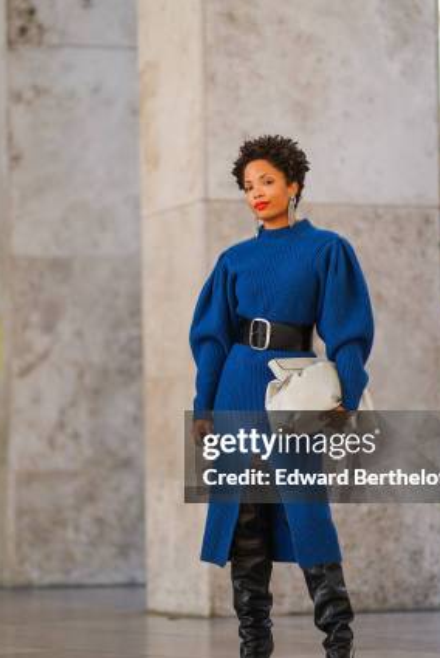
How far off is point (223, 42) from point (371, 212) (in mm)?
1289

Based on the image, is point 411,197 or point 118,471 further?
point 118,471

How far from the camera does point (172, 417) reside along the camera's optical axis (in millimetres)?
11750

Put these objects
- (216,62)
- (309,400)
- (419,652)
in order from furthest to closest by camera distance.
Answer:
(216,62), (419,652), (309,400)

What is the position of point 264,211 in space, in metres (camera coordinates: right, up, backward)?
(0.17, 0.45, -7.73)

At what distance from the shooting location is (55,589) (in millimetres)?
14067

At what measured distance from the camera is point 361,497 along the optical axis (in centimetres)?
794

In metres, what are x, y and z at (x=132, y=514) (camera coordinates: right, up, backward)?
(-0.63, -1.33, -14.51)

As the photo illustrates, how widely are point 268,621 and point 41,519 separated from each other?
6.69 meters

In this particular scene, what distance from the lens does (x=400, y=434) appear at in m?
11.0

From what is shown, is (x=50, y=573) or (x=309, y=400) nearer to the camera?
(x=309, y=400)

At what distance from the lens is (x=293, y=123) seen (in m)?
11.6

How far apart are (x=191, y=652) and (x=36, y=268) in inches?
218

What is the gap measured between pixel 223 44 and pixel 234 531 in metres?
4.48

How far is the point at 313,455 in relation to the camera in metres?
7.57

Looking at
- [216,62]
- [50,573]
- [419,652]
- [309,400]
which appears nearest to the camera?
[309,400]

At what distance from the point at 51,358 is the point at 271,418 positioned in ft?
23.0

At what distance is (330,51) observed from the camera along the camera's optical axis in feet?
38.3

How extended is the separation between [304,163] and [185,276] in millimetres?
3813

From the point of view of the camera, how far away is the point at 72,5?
47.4 feet

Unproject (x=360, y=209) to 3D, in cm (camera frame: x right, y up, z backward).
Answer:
(81, 69, -1161)

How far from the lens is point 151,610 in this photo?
1192 cm

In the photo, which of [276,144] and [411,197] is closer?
[276,144]
